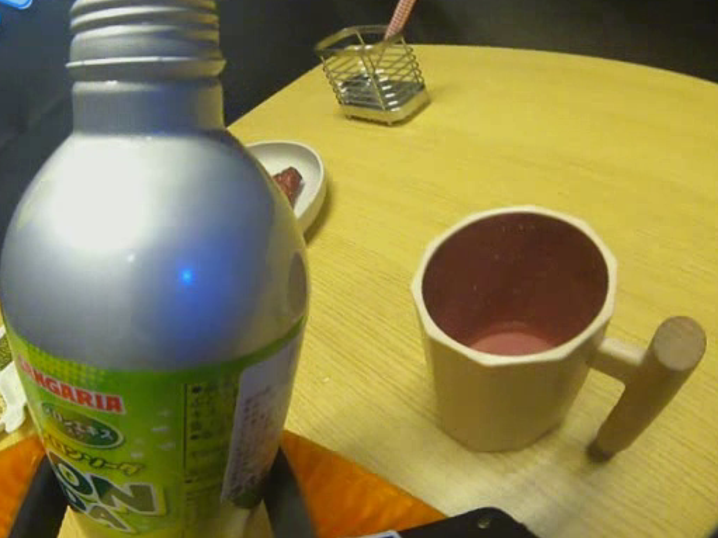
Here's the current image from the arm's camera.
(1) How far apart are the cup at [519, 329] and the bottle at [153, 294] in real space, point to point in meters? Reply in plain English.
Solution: They're about 0.208 m apart.
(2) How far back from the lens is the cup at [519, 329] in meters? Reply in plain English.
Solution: I'd estimate 0.231 m.
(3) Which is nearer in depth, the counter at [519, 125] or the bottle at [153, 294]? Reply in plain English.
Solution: The bottle is in front.
